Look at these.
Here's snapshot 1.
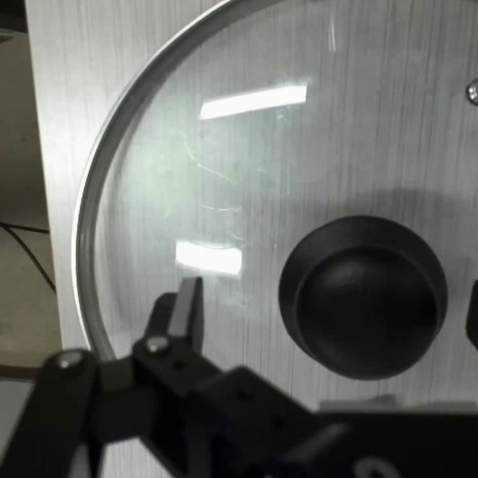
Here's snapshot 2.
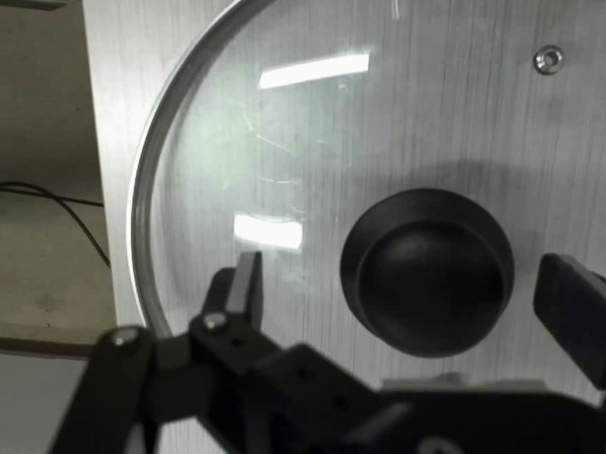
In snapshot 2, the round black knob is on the right.
